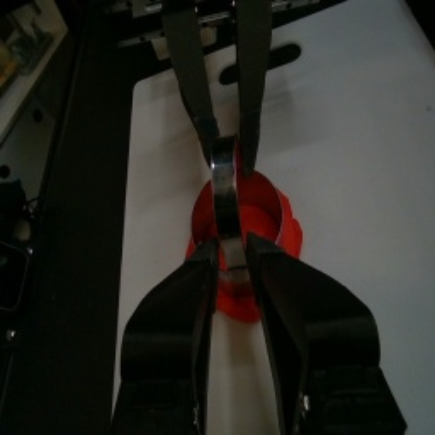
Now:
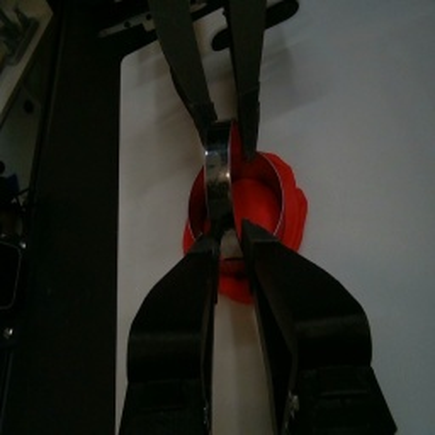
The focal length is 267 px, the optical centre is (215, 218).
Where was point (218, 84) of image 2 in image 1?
[223, 116]
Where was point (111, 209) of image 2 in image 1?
[117, 224]
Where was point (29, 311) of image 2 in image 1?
[32, 315]
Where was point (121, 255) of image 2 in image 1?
[125, 268]
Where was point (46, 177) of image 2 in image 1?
[56, 187]
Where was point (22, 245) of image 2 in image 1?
[29, 251]
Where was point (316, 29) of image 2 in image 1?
[316, 76]
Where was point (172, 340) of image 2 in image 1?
on the gripper
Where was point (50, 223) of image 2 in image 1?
[57, 231]
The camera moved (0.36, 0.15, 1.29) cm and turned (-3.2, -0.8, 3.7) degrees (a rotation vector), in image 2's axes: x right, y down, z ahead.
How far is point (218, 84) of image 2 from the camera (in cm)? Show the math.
Same point in image 1: (223, 116)
Lens distortion: small, but non-square pixels can throw off triangulation
Estimated depth ≈ 21.6 cm
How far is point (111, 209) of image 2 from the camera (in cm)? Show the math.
Same point in image 1: (117, 224)
Lens distortion: small
Corrected for the turn = (117, 224) rotated by (3.2, 0.8, -3.7) degrees = (121, 215)
Parallax in x = 121 - 111 = 10 px
Pixels from centre = 121 - 215 = -94 px
Depth = (focal length · move right - pixels from centre · move ahead) / parallax = (267 · 0.36 - (-94) · 1.29) / 10 = (96.12 - (-121.26)) / 10 = 217.38 / 10 = 21.7 cm
